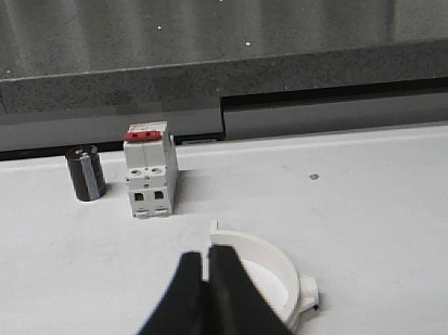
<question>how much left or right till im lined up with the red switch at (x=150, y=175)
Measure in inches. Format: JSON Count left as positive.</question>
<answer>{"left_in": 2.0}</answer>
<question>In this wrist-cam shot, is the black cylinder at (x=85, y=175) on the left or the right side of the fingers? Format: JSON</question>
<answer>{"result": "left"}</answer>
